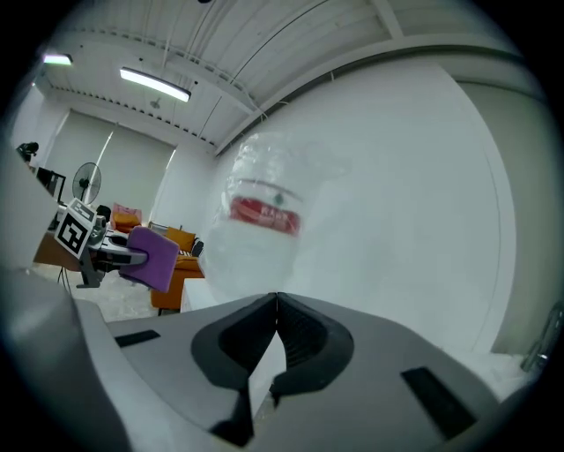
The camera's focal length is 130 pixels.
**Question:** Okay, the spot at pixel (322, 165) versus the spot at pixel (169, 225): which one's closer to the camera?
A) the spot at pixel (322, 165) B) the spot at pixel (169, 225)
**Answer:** A

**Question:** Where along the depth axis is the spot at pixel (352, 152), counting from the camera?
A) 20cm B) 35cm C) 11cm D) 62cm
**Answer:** D

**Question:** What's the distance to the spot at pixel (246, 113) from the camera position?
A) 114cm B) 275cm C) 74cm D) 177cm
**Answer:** D

